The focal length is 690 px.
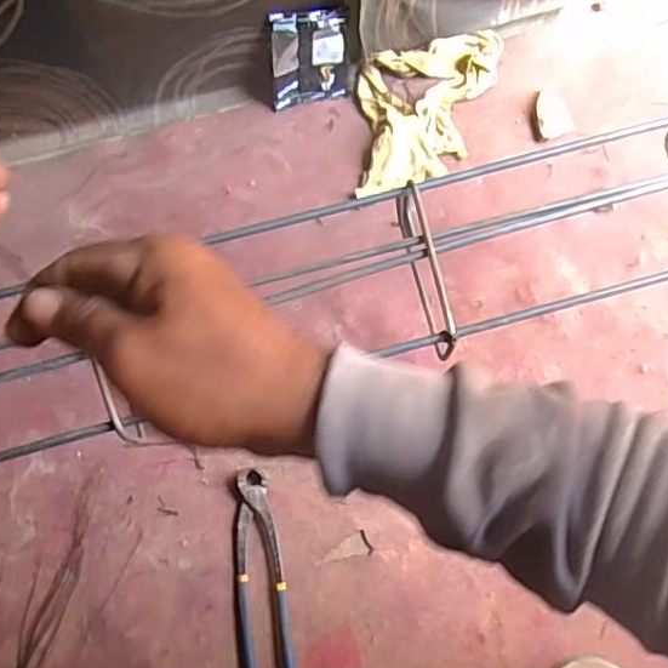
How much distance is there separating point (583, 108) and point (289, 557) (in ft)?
2.024

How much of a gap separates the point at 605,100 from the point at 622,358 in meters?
0.322

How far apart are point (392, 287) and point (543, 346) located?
6.86 inches

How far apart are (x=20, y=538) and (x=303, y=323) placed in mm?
362

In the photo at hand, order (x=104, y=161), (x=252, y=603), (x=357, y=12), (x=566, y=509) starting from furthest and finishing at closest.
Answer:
(x=104, y=161) > (x=357, y=12) > (x=252, y=603) > (x=566, y=509)

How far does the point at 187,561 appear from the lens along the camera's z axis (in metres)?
0.683

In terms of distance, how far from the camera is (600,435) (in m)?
0.266

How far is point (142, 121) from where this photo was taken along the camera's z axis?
82.2 cm

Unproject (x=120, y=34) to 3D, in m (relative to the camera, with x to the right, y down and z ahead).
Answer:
(-0.224, -0.315, 0.725)

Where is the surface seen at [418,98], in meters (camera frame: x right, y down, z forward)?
(0.099, -0.275, 0.805)

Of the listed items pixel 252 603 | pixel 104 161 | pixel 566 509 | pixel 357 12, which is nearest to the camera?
pixel 566 509

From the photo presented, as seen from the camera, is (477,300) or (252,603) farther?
(477,300)

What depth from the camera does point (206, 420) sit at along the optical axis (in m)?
0.263

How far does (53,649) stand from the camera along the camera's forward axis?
65.8 centimetres

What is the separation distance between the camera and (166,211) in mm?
787

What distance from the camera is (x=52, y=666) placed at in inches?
25.71

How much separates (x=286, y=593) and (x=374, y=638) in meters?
0.094

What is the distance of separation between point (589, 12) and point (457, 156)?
0.262 meters

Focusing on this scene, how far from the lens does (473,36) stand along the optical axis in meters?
0.827

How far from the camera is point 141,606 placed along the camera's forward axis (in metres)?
0.670

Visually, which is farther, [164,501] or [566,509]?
[164,501]

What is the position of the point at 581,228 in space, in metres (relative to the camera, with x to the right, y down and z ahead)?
(0.279, -0.119, 0.775)

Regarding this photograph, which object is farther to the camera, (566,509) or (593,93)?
(593,93)
